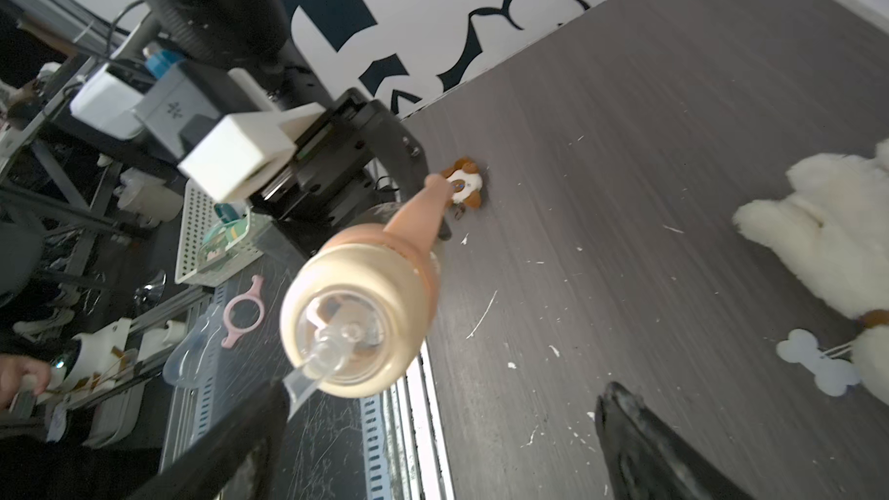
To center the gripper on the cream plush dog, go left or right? I'd say right.
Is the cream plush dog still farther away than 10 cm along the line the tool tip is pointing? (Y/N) Y
